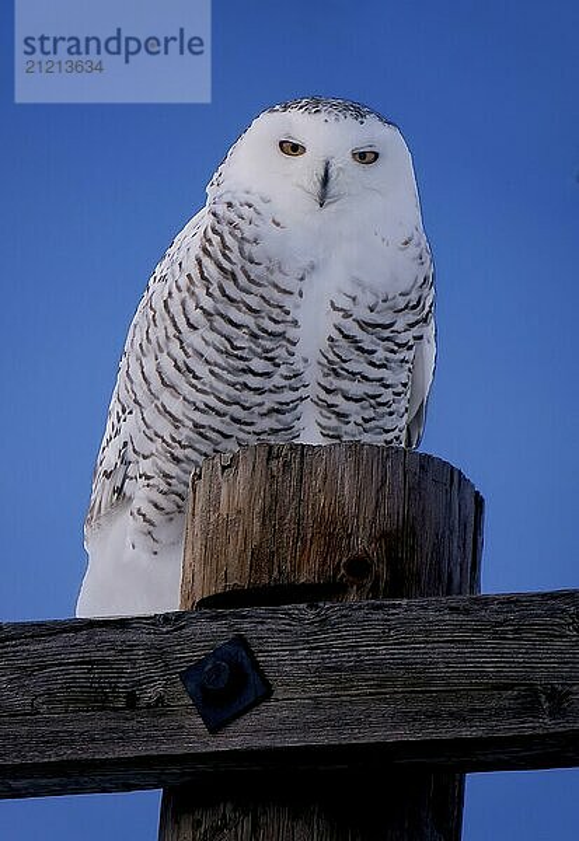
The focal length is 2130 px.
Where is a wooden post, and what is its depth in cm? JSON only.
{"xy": [325, 561], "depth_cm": 160.1}
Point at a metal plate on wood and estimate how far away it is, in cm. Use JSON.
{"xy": [226, 683], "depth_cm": 148.3}
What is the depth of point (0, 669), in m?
1.536
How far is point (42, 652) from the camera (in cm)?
153.3
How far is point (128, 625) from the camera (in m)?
1.525
